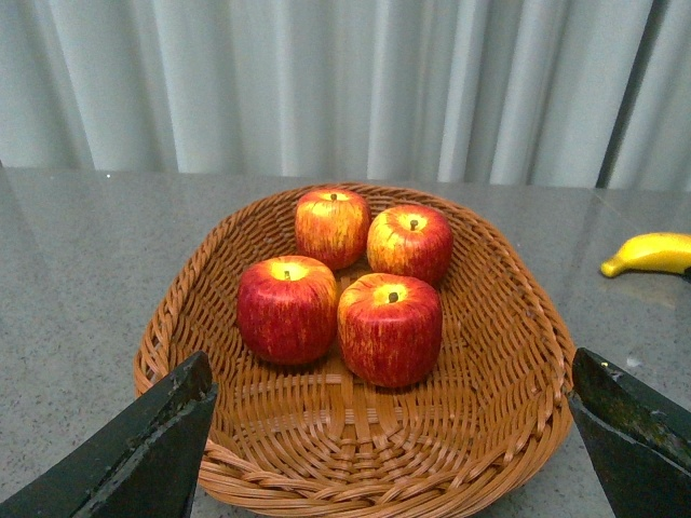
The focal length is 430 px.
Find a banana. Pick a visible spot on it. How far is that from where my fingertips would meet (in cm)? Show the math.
Where the fingertips would meet: pixel (383, 356), depth ≈ 10.2 cm
Banana: pixel (659, 250), depth ≈ 43.0 cm
Ahead = object depth - fingertip depth = 43.0 - 10.2 = 32.8 cm
Right of the fingertips ≈ 30.8 cm
Down from the fingertips ≈ -3.6 cm
Straight-line distance = √(ahead² + right² + down²) = √(32.8² + 30.8² + (-3.6)²) = 45.1 cm
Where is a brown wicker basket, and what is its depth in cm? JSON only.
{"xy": [308, 441], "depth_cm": 24.2}
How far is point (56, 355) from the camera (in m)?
0.315
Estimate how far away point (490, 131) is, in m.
0.648
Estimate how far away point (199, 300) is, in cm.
28.8
